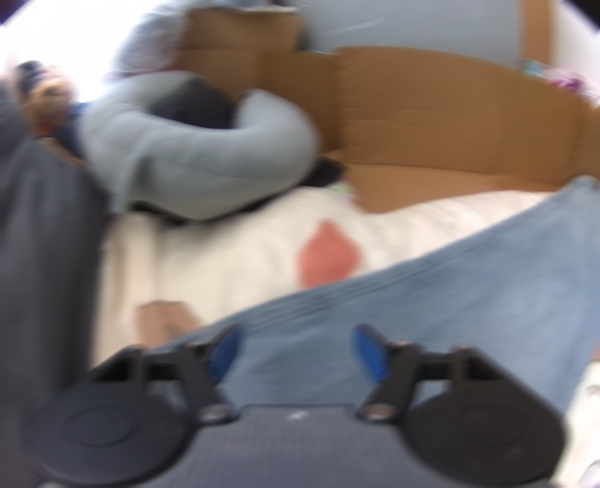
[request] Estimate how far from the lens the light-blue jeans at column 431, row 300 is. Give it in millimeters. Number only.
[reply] 224
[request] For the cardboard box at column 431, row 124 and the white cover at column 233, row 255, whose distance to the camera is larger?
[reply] cardboard box
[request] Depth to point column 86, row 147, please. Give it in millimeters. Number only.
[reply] 201
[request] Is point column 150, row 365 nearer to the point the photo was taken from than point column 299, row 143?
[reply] yep
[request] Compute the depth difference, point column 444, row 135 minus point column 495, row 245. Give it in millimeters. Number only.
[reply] 148
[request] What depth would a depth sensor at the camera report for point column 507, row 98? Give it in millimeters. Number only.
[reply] 311
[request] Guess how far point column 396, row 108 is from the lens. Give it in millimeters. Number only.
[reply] 396
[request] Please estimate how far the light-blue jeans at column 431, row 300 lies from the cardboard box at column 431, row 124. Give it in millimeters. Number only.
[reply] 340
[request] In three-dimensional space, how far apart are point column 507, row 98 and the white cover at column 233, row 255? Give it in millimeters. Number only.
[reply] 500
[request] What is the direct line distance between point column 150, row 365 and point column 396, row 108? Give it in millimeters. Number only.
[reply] 481
